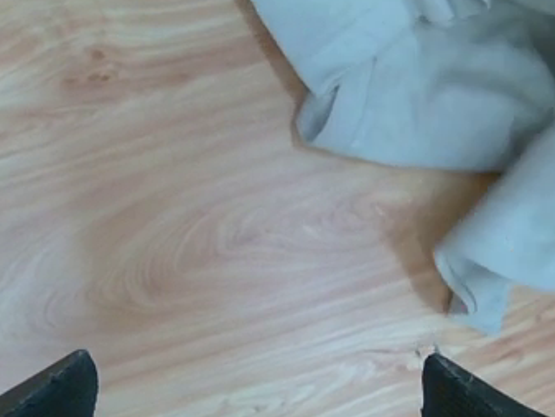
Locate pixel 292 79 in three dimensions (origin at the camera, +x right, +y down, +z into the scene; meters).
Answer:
(0.008, -0.066, 0.347)

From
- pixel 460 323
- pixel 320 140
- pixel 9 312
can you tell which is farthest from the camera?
pixel 460 323

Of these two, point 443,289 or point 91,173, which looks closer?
point 91,173

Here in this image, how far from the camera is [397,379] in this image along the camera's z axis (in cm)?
36.2

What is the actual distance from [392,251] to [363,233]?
0.021 metres

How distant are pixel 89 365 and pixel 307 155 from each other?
22.4 cm

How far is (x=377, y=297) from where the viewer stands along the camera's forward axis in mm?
359

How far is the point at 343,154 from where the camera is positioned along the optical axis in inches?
13.84

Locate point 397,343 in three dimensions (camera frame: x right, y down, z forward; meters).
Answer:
(0.069, 0.077, 0.362)

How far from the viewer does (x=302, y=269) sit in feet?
1.140

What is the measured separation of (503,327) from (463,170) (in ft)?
0.316

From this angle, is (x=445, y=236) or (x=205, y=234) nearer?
(x=205, y=234)

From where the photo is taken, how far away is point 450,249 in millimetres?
346

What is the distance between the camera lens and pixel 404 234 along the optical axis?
1.191 ft

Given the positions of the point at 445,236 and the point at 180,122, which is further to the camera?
the point at 445,236

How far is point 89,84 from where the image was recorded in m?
0.320

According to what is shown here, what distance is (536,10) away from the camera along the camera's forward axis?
369mm

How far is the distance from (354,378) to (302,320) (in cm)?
4.6

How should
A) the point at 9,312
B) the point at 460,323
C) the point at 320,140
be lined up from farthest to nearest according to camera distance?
the point at 460,323, the point at 320,140, the point at 9,312

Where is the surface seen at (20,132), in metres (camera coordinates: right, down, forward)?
(-0.124, -0.036, 0.311)

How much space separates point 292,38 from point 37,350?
204 mm

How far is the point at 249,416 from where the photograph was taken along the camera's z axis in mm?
339

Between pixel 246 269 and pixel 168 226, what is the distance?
0.152 ft
